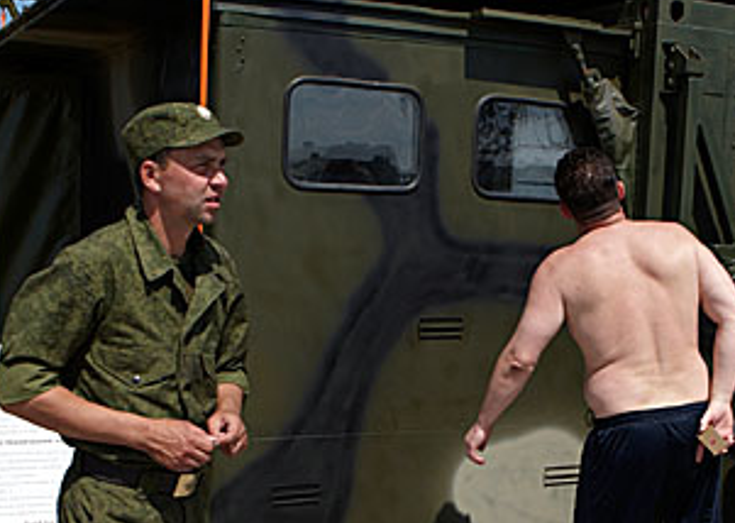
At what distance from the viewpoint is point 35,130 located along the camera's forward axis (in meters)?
6.88

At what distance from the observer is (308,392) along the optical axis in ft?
16.1

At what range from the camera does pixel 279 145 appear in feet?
15.9

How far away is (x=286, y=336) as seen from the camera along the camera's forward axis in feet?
16.0

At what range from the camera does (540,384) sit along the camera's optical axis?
533 cm

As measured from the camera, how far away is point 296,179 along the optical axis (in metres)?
4.88

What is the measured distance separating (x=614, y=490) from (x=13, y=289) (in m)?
3.90

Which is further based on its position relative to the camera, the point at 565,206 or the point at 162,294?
the point at 565,206

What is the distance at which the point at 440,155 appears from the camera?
202 inches

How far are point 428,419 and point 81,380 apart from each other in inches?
92.6

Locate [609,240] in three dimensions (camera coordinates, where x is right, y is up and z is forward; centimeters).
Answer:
(85, 8, 422)

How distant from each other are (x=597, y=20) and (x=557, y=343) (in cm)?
155

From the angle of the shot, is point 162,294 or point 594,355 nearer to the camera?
point 162,294

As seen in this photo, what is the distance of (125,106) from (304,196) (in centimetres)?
149

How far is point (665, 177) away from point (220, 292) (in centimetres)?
279

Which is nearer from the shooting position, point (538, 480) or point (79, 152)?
point (538, 480)

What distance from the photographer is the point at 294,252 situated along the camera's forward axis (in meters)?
4.87

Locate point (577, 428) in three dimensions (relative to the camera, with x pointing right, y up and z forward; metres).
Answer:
(0.95, -0.76, 5.43)

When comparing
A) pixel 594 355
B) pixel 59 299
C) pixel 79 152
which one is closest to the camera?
pixel 59 299

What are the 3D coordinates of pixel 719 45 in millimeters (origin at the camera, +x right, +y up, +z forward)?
(1556, 960, 5335)

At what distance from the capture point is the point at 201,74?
4.55 meters

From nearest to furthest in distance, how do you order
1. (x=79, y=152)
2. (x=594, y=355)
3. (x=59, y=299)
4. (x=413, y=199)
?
(x=59, y=299) < (x=594, y=355) < (x=413, y=199) < (x=79, y=152)

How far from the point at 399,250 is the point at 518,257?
1.87 ft
